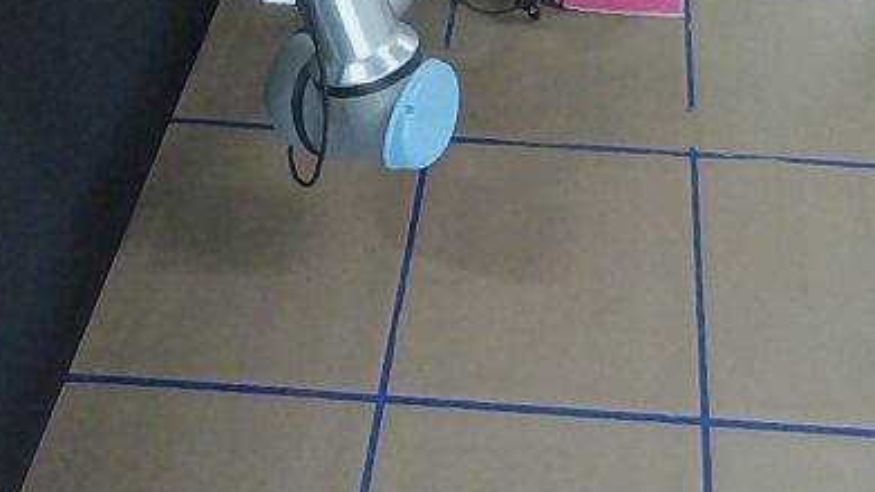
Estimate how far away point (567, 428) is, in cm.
100.0
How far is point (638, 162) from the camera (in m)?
1.227
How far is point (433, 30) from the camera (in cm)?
137.4
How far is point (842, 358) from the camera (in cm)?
105.4
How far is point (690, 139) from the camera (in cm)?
125.4
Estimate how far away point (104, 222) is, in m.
1.284
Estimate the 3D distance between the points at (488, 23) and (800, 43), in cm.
52.1
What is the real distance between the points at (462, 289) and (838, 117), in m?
0.640
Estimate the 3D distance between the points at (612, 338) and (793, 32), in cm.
64.8
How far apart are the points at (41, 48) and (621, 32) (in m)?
0.849
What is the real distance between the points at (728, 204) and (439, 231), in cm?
41.5
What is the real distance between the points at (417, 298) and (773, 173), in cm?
54.9
